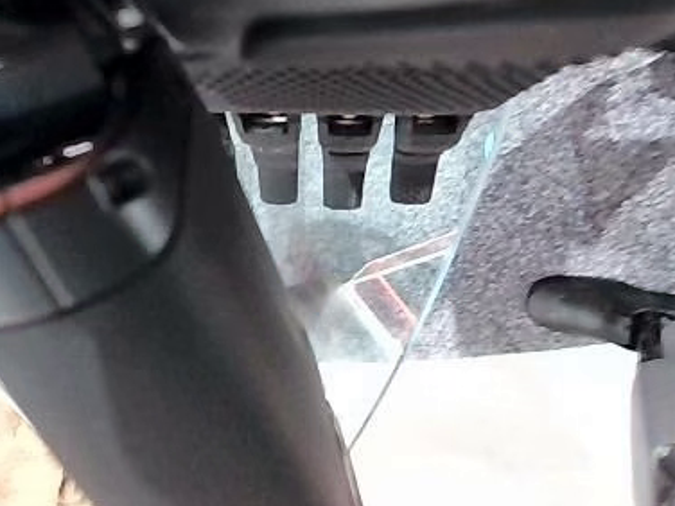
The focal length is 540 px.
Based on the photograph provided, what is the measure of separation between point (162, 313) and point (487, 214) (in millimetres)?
632

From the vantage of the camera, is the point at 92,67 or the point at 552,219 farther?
the point at 552,219

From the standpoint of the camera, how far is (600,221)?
621mm

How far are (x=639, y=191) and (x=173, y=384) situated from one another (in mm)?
635

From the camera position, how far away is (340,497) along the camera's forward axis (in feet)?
0.311

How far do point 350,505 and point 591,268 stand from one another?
61.5cm

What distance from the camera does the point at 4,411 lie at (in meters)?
0.430

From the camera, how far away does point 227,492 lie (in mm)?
78

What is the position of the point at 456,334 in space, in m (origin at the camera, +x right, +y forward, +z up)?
(0.156, 0.732, -0.109)

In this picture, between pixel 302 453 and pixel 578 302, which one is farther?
pixel 578 302

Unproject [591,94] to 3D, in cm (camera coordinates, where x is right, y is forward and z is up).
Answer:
(26.1, 57.7, 16.5)

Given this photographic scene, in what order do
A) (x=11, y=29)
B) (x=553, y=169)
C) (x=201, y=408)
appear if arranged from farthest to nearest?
(x=553, y=169), (x=201, y=408), (x=11, y=29)

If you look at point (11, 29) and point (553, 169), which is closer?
point (11, 29)

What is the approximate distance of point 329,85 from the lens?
82 millimetres

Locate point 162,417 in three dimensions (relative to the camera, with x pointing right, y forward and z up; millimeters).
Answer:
(-22, 68, -21)

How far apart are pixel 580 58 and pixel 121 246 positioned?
0.055 meters

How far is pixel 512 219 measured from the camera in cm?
65.2

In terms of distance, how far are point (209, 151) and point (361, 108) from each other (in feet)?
0.121

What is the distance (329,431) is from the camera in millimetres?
91

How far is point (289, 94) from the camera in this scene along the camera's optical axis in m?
0.085

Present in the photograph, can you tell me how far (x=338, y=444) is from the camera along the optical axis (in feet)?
0.317

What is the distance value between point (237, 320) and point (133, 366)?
0.045 feet

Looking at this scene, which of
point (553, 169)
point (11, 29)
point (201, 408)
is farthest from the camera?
point (553, 169)
